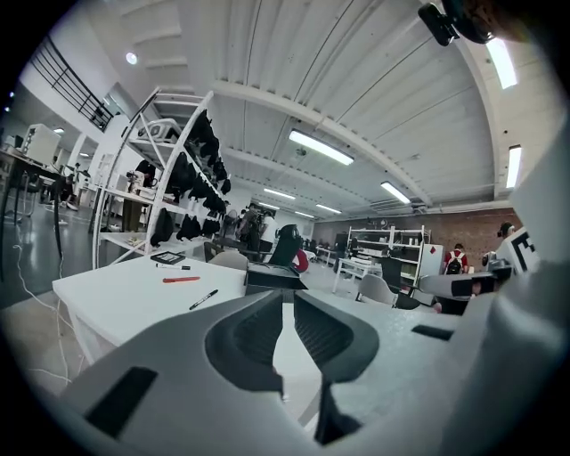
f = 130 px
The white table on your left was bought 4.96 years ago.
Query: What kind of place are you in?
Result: A large indoor workshop or lab
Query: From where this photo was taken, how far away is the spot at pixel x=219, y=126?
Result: ~2.13 meters
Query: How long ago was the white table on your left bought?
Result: 4.96 years ago
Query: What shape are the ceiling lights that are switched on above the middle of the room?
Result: Long, thin rectangles
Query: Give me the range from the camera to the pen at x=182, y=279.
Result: ~0.38 meters
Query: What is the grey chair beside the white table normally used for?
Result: Sitting on
